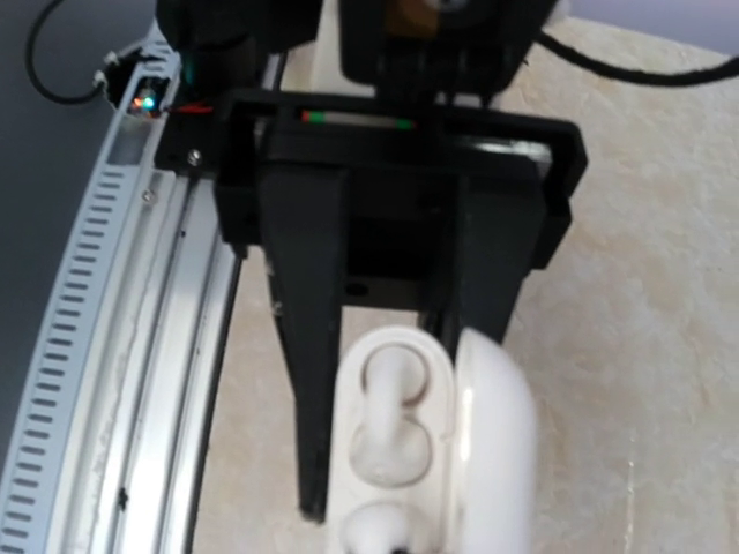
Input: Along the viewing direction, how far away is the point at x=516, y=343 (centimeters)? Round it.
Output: around 42 centimeters
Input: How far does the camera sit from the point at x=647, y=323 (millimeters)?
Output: around 433 millimeters
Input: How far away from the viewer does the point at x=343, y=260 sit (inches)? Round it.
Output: around 5 inches
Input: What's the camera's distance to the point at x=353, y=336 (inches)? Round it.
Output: around 16 inches
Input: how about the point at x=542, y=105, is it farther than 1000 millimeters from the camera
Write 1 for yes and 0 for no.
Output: 0
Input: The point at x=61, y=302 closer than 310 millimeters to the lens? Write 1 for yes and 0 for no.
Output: 0
